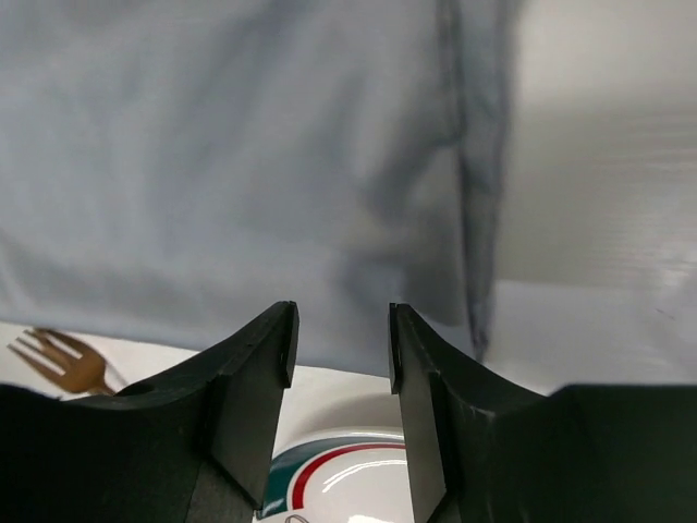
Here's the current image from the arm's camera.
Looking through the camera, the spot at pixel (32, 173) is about 8.0 inches away.
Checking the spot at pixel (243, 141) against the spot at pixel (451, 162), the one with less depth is the spot at pixel (451, 162).
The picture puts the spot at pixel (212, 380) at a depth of 3.2 inches.
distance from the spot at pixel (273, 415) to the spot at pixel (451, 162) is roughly 3.7 inches
